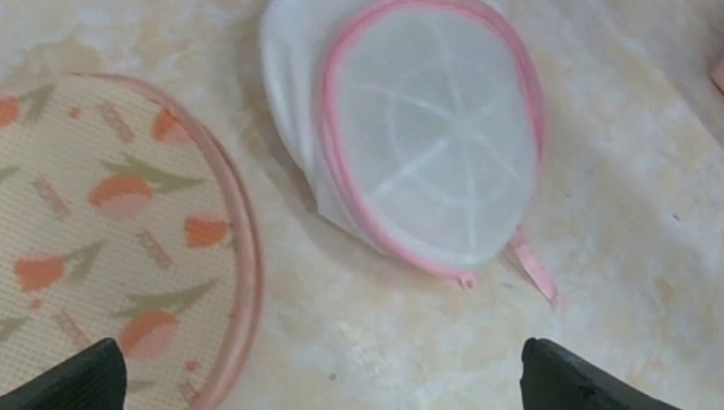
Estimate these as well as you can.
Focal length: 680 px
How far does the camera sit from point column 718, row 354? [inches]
18.6

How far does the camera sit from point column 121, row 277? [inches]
12.3

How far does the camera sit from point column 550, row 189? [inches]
18.1

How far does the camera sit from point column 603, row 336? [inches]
17.3

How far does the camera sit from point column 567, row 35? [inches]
20.1

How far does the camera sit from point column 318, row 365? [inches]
14.3

